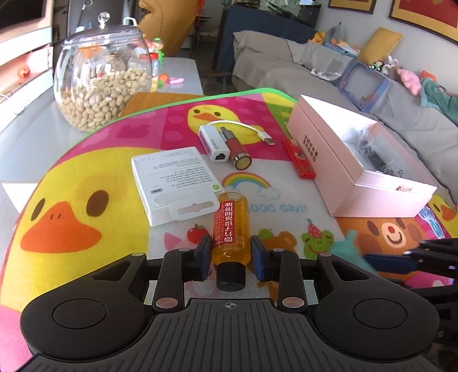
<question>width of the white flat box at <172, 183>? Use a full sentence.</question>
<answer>The true width of the white flat box at <172, 183> is 69 millimeters.</answer>
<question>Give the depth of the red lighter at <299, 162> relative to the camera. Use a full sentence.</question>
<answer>The distance between the camera and the red lighter at <299, 162> comes out to 273 millimeters.</answer>
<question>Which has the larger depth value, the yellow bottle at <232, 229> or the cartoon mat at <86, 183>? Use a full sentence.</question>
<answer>Between the cartoon mat at <86, 183> and the yellow bottle at <232, 229>, the one that lies farther from the camera is the cartoon mat.</answer>
